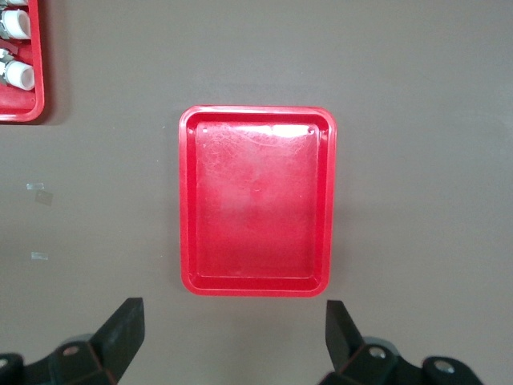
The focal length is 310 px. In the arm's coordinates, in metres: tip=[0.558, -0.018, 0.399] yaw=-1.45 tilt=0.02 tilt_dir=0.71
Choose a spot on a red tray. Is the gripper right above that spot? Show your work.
Red tray: pixel (257, 164)
Spot straight below the gripper: (253, 205)
Gap right in the image ≈ 0.010 m
Gap up in the image ≈ 0.072 m
Image right, in the arm's axes = (cos(yaw), sin(yaw)) = (cos(-1.45), sin(-1.45)) = (0.121, -0.993)
Image up, in the arm's axes = (-sin(yaw), cos(yaw)) = (0.993, 0.121)
Move = gap right × image right + gap up × image up = 0.010 × (0.121, -0.993) + 0.072 × (0.993, 0.121) = (0.073, -0.001) m
Target = tip + move = (0.558, -0.018) + (0.073, -0.001) = (0.631, -0.019) m
Length of the move = √(0.073² + (-0.001)²) = 0.073 m
Lined up (within 0.02 m)? 0.073 ≥ 0.02, so no
